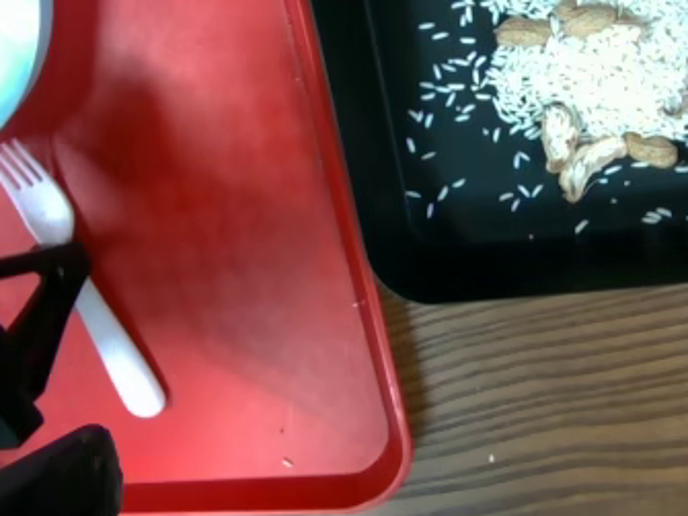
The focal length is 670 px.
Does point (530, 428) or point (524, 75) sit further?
point (530, 428)

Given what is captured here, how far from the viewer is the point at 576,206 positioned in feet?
0.900

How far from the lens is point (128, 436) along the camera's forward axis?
40.6cm

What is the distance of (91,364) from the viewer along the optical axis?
0.391 meters

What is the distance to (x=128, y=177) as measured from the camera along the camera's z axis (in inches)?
13.20

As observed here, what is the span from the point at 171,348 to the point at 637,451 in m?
0.244

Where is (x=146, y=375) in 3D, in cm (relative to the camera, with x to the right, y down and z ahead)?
(-10.3, 6.2, 37.6)

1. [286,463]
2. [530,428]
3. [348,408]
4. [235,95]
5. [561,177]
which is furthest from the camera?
[286,463]

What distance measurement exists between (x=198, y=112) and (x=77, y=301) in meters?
0.128

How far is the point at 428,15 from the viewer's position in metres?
0.261

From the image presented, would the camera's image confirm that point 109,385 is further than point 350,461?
Yes

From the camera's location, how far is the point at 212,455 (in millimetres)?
394

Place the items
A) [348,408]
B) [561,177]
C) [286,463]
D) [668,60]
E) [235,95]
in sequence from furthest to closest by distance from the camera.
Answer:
[286,463], [348,408], [235,95], [561,177], [668,60]

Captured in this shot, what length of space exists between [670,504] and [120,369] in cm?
29.3

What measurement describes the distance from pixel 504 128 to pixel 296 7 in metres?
0.099

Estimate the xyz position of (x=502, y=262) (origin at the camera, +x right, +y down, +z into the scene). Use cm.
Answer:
(7.0, 0.2, 28.7)

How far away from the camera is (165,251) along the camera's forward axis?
346 millimetres

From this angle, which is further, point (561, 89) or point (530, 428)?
point (530, 428)

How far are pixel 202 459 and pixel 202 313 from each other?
9.5cm

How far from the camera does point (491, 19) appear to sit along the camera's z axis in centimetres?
25.4

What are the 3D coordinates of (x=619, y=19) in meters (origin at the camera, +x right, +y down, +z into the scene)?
(0.105, -0.091, 0.238)

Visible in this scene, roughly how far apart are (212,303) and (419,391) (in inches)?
4.47

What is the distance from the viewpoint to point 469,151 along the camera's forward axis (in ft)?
0.914
